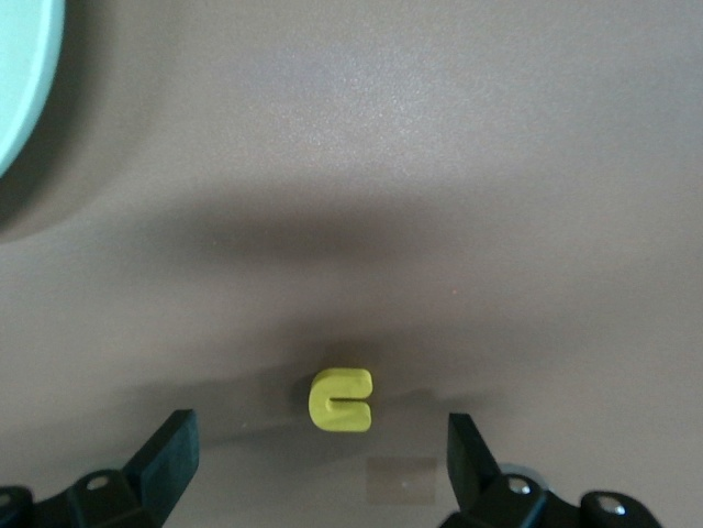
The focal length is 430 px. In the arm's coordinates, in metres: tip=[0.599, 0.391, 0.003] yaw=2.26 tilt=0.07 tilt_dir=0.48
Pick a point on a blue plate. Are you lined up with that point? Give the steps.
Blue plate: pixel (30, 22)
Where the gripper would land: (326, 420)
Offset right in the picture ≈ -0.087 m
Offset up in the picture ≈ 0.139 m
Picture right, in the arm's axes = (cos(yaw), sin(yaw)) = (cos(2.26), sin(2.26)) = (-0.636, 0.772)
Picture up, in the arm's axes = (-sin(yaw), cos(yaw)) = (-0.772, -0.636)
Move = offset right × picture right + offset up × picture up = -0.087 × (-0.636, 0.772) + 0.139 × (-0.772, -0.636) = (-0.052, -0.156) m
Goal = tip + move = (0.599, 0.391) + (-0.052, -0.156) = (0.547, 0.235) m
Length of the move = √((-0.052)² + (-0.156)²) = 0.164 m
Lined up (within 0.02 m)? 0.164 ≥ 0.02, so no
